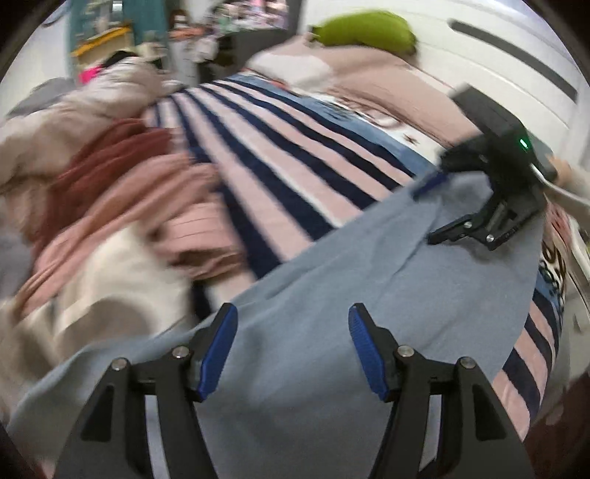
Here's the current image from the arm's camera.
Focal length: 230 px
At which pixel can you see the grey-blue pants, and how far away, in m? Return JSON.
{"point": [331, 279], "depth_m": 0.182}
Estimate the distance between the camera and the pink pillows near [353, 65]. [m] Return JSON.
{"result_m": 0.525}
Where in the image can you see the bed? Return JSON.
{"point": [280, 154]}
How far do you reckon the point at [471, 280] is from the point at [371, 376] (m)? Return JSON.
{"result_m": 0.170}
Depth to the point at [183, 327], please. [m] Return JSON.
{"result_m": 0.138}
